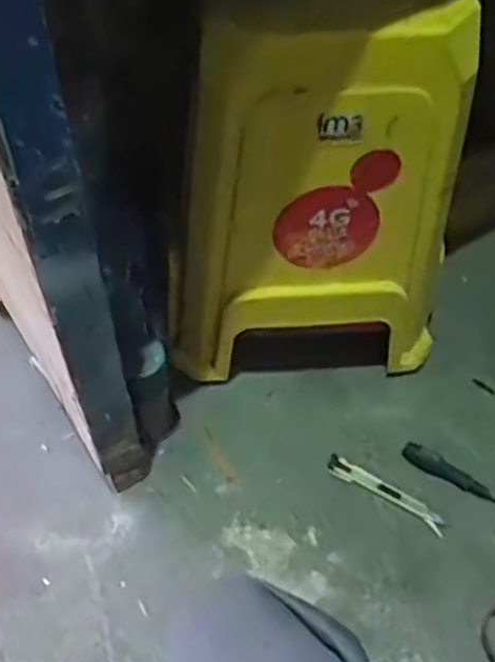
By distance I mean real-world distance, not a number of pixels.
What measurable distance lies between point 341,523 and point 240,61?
53.7cm

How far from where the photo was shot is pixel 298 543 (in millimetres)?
812

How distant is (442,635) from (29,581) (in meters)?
0.47

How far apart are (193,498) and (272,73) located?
507mm

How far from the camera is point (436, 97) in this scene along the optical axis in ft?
2.11

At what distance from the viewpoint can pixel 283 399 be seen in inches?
35.30

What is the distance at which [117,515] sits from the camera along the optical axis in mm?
816

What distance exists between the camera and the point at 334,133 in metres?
0.65

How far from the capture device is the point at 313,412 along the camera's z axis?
0.90 meters

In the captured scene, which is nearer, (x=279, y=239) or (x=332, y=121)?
(x=332, y=121)

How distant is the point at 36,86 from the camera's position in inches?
16.10

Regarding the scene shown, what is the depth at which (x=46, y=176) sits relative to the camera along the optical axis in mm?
449

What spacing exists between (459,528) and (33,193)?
2.126ft

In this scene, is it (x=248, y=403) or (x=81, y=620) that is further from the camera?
(x=248, y=403)

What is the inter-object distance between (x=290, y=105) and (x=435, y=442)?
49.9cm

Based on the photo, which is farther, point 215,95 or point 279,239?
point 279,239

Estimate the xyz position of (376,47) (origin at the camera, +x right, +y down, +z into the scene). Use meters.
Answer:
(0.127, -0.279, 0.668)

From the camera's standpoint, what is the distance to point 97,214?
0.82m

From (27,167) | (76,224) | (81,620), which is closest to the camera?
(27,167)

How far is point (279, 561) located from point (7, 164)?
566 millimetres

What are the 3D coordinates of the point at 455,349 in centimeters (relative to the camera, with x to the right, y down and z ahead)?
(29.2, 2.6, 96.5)

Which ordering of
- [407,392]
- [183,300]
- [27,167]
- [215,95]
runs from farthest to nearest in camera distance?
[407,392]
[183,300]
[215,95]
[27,167]

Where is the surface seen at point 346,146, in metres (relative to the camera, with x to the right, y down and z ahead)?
(0.095, -0.178, 0.654)
